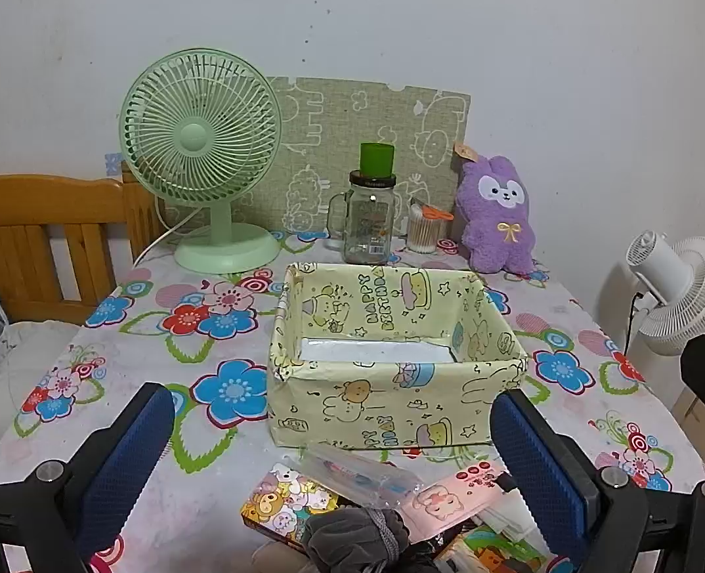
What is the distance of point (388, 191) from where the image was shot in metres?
0.595

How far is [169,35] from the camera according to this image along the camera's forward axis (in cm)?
55.4

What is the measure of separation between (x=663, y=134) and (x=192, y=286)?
1036mm

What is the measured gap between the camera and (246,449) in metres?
0.309

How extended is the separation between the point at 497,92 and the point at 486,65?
0.055 m

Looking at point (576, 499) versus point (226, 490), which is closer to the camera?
point (576, 499)

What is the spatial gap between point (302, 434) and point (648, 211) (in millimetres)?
951

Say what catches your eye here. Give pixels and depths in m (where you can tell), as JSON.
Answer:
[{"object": "purple plush rabbit", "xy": [501, 216], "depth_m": 0.635}, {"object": "cotton-swab jar", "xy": [423, 226], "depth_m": 0.676}, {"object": "grey drawstring pouch", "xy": [357, 537], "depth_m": 0.200}, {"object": "clear plastic bag", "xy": [367, 472]}, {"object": "green cup", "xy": [376, 161], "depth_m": 0.574}, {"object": "yellow cartoon-print fabric box", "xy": [380, 409], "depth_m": 0.290}]

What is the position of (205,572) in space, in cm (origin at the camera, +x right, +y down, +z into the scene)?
(-9.4, 19.2, 20.7)

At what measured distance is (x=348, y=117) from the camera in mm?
664

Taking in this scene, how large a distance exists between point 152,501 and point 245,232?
0.494m

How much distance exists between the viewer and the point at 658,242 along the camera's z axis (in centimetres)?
64.7

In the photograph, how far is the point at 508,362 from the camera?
0.935 ft

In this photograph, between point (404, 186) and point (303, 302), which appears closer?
point (303, 302)

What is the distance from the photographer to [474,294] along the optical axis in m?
0.394

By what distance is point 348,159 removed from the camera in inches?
27.53

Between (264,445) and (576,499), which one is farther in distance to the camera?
(264,445)

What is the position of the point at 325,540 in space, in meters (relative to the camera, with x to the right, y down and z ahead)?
(-0.014, 0.144, 0.196)
